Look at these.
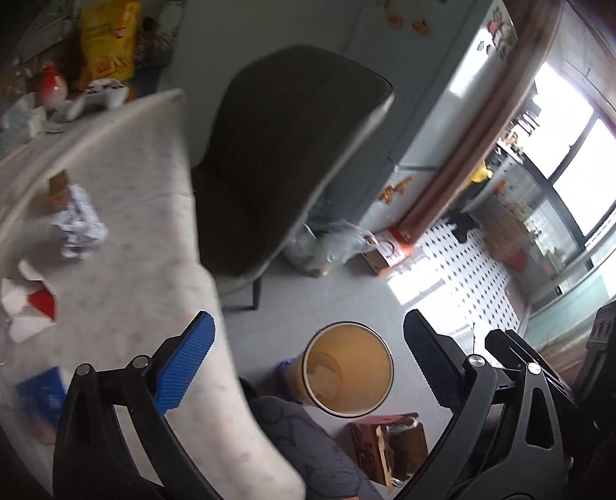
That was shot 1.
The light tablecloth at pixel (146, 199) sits 0.212 metres from the camera.
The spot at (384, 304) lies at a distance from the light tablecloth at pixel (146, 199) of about 1.139 metres.
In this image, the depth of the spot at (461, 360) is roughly 0.065 metres.
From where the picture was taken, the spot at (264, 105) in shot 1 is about 0.516 metres away.
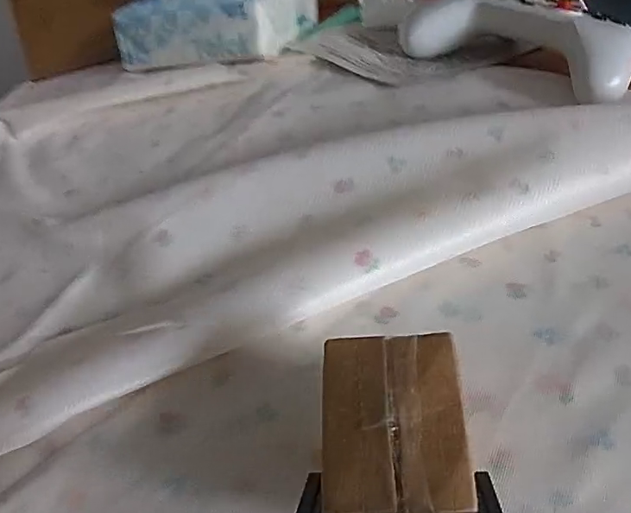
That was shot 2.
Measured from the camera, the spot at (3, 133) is 0.365 metres away.
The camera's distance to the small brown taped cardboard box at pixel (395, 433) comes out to 0.110 metres.
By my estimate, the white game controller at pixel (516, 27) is 0.292 metres from the camera.
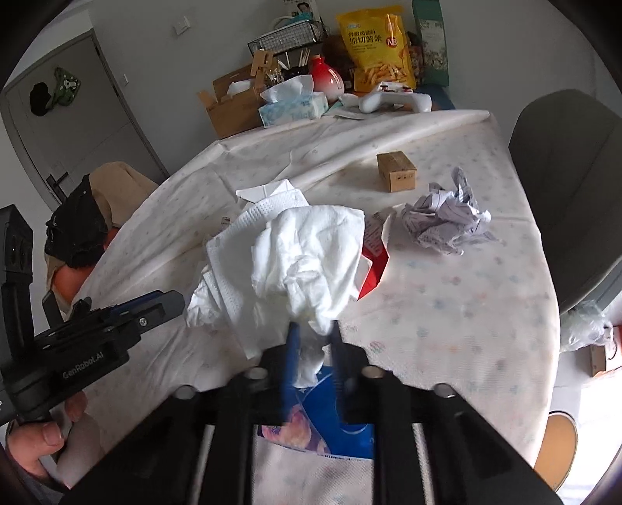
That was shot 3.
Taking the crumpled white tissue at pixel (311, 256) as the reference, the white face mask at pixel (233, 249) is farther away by 0.033 metres.
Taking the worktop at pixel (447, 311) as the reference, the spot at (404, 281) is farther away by 0.025 metres.
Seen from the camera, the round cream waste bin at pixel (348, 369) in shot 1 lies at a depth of 0.674 metres.
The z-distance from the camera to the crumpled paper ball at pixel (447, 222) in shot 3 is 0.140 metres.
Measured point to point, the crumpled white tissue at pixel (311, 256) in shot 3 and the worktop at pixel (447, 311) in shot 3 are 0.103 metres apart.
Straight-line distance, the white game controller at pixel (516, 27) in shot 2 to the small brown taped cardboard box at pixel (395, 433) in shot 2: 0.279 metres.
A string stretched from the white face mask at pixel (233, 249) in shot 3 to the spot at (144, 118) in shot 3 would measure 1.808 metres.
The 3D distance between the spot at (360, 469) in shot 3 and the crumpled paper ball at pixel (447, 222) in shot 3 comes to 0.166 metres.
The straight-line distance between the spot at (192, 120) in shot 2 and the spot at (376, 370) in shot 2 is 0.239 metres.
